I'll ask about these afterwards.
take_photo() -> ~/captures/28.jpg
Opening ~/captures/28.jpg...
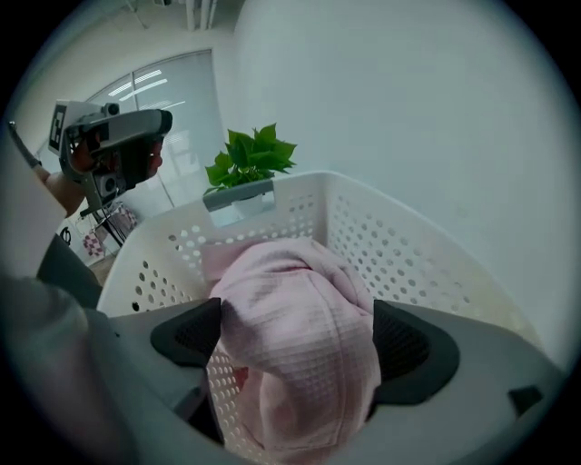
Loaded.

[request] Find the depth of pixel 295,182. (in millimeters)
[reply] 168 millimetres
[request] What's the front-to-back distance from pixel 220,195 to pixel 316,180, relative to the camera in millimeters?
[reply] 40 millimetres
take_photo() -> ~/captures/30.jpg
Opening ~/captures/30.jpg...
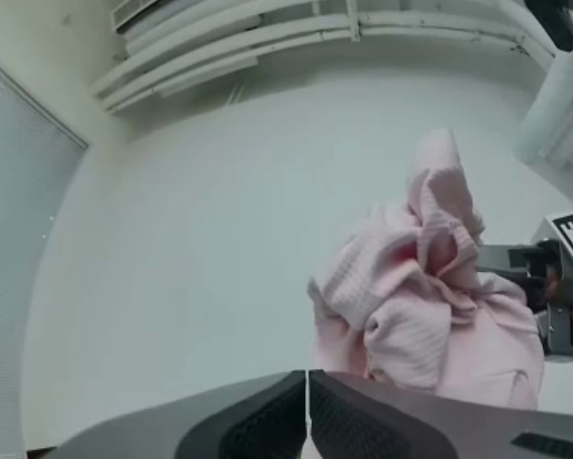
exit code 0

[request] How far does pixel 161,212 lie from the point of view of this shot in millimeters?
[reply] 1312 millimetres
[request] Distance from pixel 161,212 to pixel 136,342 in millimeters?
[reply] 751 millimetres
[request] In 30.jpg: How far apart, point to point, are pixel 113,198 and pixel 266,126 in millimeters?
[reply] 1293 millimetres
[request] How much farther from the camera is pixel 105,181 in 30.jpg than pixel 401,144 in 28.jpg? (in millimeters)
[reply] 1517 millimetres
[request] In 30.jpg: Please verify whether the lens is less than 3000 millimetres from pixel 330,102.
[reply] yes
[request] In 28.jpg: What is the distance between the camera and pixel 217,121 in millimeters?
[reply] 1248 millimetres
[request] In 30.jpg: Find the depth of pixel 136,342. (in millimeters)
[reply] 988 millimetres
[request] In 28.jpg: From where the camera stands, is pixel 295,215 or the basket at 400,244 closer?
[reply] the basket at 400,244
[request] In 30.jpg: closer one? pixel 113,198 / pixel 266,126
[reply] pixel 266,126
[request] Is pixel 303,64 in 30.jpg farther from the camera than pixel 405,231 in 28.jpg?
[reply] yes
